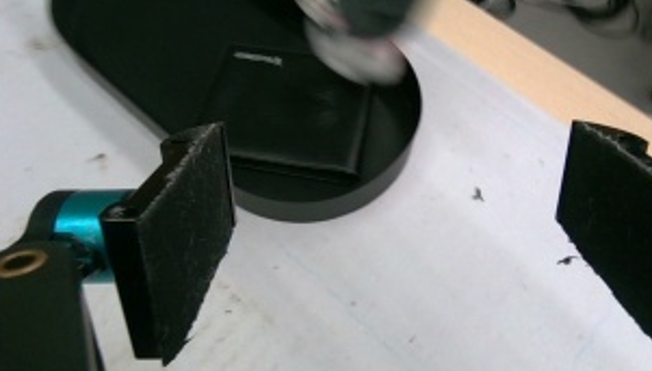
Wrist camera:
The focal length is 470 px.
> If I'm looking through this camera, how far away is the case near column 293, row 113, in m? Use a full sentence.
The estimated depth of the case near column 293, row 113 from the camera is 0.308 meters.
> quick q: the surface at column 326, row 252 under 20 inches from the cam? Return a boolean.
true
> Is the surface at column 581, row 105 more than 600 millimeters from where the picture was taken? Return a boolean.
false
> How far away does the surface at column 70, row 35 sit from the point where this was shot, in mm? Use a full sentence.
Seen from the camera, the surface at column 70, row 35 lies at a depth of 355 millimeters.
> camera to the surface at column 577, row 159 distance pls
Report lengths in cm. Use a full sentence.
The range from the camera to the surface at column 577, row 159 is 10.1 centimeters.
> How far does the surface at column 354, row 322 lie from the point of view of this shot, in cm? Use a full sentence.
Along the camera's viewing axis, the surface at column 354, row 322 is 26.1 centimeters out.
